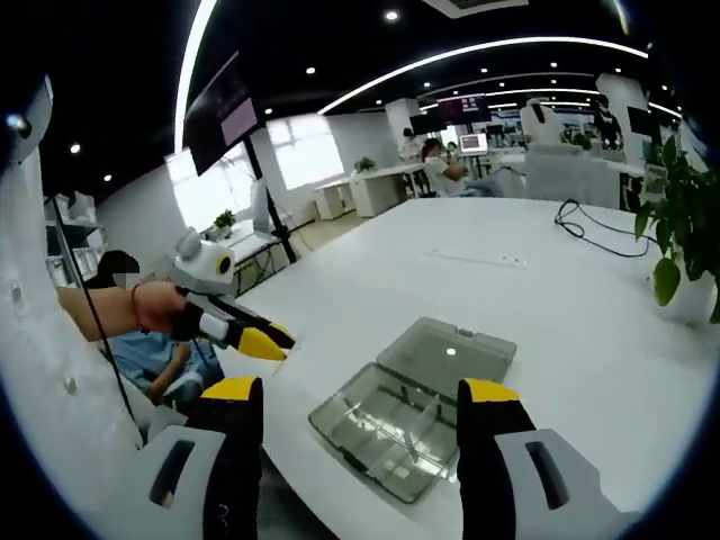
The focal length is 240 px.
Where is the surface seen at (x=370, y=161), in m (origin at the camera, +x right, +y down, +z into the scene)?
(0.195, -2.233, 4.297)

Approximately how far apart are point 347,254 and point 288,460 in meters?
0.654

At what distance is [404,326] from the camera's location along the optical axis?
409mm

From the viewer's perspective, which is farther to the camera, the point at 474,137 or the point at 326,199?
the point at 326,199

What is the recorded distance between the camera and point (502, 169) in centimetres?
204.0

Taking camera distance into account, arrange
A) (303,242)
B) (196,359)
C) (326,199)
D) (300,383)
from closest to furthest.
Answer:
(300,383)
(196,359)
(303,242)
(326,199)

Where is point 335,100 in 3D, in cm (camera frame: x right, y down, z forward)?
(-59.5, -416.8, 455.3)

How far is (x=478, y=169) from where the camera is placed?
2.467m

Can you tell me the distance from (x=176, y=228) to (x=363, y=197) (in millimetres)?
3754

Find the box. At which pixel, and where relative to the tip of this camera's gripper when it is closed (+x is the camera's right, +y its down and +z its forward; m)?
(412, 406), offset (0.061, 0.105, 0.139)

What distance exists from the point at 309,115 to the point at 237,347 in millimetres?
6234

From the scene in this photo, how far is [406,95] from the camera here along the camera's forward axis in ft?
15.609

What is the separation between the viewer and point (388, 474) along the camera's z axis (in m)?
0.190

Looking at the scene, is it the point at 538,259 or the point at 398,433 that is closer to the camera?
the point at 398,433

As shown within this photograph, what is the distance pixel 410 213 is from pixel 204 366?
1124 mm

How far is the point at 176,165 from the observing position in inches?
132.39

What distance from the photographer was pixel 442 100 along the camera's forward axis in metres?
2.089

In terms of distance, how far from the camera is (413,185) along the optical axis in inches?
146.86
